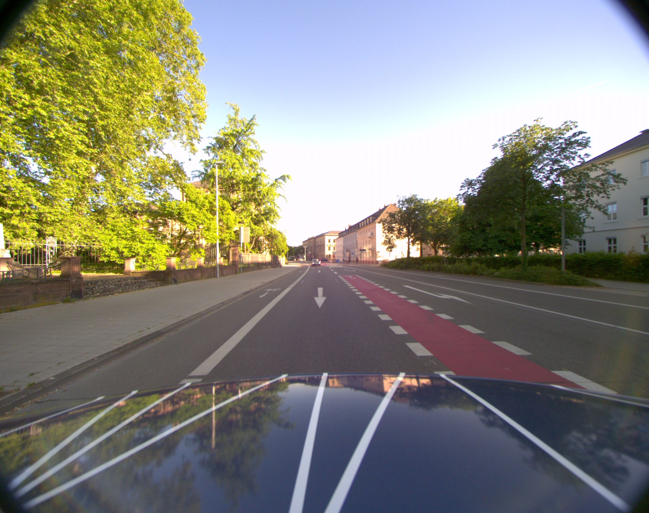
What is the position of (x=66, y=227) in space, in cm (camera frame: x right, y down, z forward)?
(-2422, -300, 2132)

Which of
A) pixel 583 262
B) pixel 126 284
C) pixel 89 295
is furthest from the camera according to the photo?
pixel 583 262

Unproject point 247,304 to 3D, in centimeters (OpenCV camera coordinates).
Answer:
(-293, 168, 848)

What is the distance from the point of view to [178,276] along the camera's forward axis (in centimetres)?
1289

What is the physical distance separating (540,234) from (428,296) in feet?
79.1

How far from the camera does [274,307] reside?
7.70 meters

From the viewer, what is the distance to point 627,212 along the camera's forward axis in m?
25.6

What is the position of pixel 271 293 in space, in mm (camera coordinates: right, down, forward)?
(-2594, 1662, 10853)

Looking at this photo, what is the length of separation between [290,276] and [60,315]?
52.1ft

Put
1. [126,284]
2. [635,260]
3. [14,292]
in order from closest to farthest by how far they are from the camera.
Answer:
1. [14,292]
2. [126,284]
3. [635,260]

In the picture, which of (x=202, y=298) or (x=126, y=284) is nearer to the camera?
(x=202, y=298)

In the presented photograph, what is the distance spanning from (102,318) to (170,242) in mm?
15113

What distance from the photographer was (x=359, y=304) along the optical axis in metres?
7.95

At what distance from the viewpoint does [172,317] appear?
6332 mm

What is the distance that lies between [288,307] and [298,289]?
14.5 ft

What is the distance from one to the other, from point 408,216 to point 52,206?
36.9 m

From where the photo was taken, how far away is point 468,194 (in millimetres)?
17459

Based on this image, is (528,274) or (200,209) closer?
(528,274)

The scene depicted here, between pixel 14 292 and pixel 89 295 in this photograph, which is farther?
pixel 89 295

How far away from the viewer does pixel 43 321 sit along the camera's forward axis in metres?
5.75

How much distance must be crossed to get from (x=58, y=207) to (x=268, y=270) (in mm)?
19123

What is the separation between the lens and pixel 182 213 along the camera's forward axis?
49.5 feet

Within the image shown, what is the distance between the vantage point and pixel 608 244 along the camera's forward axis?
27630 millimetres
